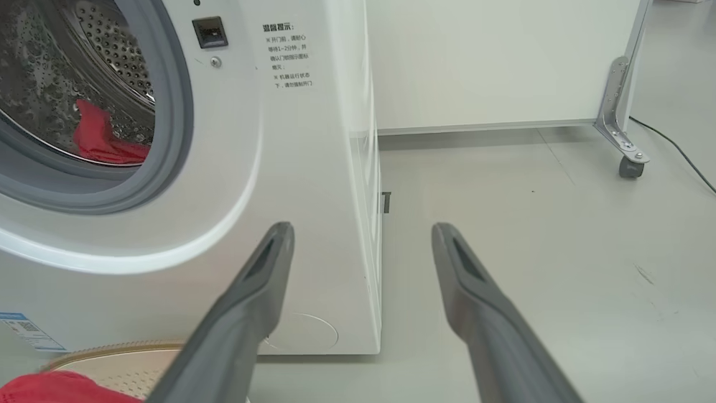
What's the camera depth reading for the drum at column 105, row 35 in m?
0.553
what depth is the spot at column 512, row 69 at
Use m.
0.783
